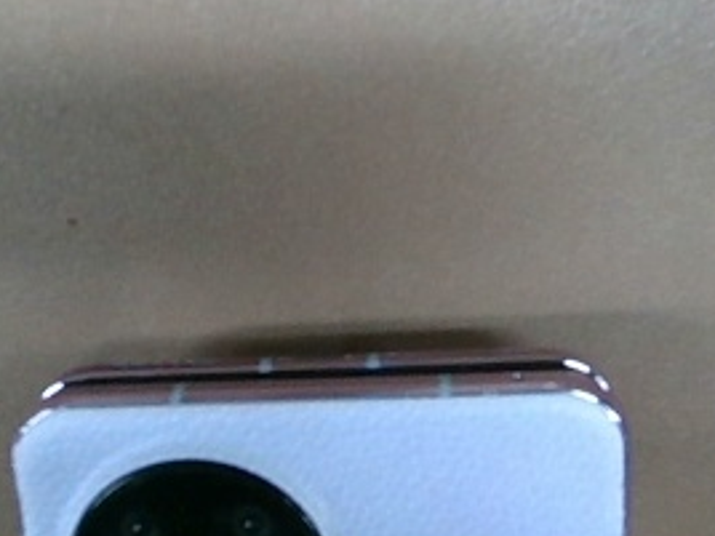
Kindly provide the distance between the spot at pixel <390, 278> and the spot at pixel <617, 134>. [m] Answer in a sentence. Taking depth into account, the spot at pixel <390, 278> and the spot at pixel <617, 134> are 0.036 metres apart.
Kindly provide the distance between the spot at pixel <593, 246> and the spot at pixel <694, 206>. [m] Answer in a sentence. Taking depth into account, the spot at pixel <593, 246> and the spot at pixel <694, 206> are 0.015 metres apart.
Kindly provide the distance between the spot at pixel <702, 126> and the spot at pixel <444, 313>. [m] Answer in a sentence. Taking depth into account, the spot at pixel <702, 126> and the spot at pixel <444, 313> are 0.043 metres apart.
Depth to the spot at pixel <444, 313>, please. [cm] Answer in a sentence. The depth of the spot at pixel <444, 313> is 14.5 centimetres.
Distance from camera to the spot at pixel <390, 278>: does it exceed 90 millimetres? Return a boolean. True
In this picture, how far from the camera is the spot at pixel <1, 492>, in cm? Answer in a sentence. The estimated depth of the spot at pixel <1, 492> from the camera is 15.6 centimetres.
